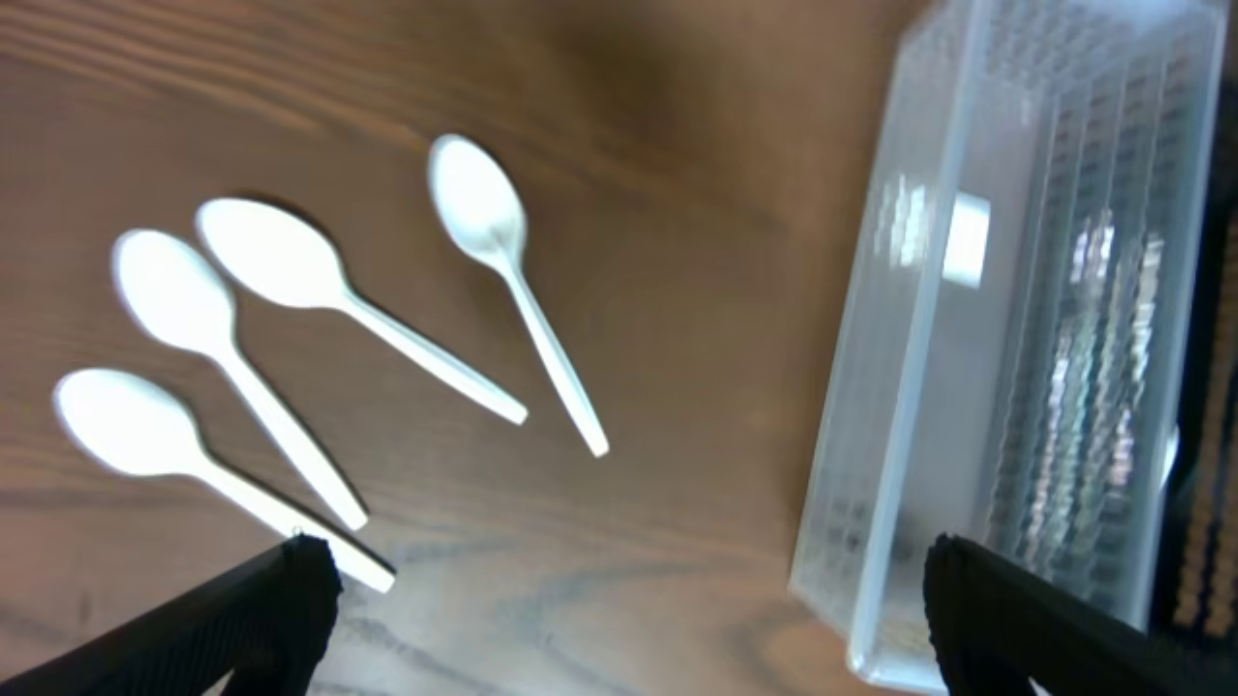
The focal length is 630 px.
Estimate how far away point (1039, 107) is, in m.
0.379
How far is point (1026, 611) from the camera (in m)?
0.072
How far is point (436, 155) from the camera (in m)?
0.311
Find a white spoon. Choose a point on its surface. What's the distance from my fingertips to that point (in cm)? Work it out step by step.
Where the fingertips would meet: at (618, 571), depth ~ 9.5 cm
White spoon: at (474, 196), depth ~ 31.0 cm
Ahead = object depth - fingertip depth = 31.0 - 9.5 = 21.5 cm
Right of the fingertips ~ -7.3 cm
Down from the fingertips ~ -10.9 cm
Distance = sqrt(ahead**2 + right**2 + down**2) = sqrt(21.5**2 + (-7.3)**2 + (-10.9)**2) = 25.2 cm
